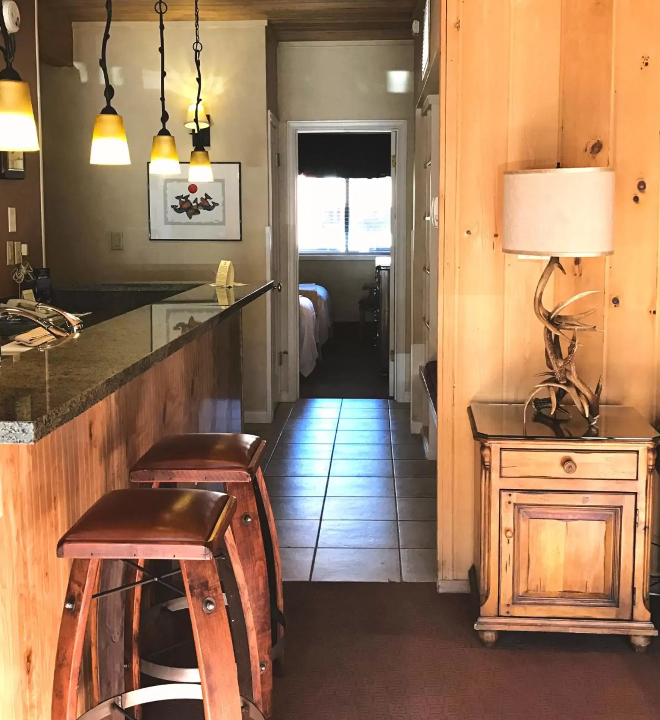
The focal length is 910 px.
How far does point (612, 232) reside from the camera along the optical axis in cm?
285

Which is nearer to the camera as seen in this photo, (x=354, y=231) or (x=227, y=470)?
(x=227, y=470)

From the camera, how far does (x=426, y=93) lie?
4791mm

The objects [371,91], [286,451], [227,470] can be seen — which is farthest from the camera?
[371,91]

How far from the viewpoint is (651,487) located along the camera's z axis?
112 inches

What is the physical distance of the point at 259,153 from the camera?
6237mm

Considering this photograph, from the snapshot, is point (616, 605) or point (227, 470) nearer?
point (227, 470)

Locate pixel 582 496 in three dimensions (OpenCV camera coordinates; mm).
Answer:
(791, 430, 2856)

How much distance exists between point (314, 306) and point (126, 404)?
6242 millimetres

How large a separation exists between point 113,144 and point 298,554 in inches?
70.5

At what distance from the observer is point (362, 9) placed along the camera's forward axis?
19.0ft

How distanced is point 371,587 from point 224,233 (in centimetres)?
345

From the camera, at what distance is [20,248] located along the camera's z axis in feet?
16.0

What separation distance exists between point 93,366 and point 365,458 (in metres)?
3.40

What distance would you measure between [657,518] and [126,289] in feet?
10.3

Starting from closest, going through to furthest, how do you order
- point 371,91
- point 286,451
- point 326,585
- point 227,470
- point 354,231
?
point 227,470 < point 326,585 < point 286,451 < point 371,91 < point 354,231

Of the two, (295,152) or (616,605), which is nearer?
(616,605)

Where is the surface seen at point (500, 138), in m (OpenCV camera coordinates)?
(0.60, -0.78, 3.21)

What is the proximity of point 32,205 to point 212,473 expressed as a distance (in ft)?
10.7

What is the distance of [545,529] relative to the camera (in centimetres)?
289

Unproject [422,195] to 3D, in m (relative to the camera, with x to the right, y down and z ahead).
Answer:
(0.58, -1.03, 5.75)

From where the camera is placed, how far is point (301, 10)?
5.79 meters

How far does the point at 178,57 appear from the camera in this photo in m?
6.12
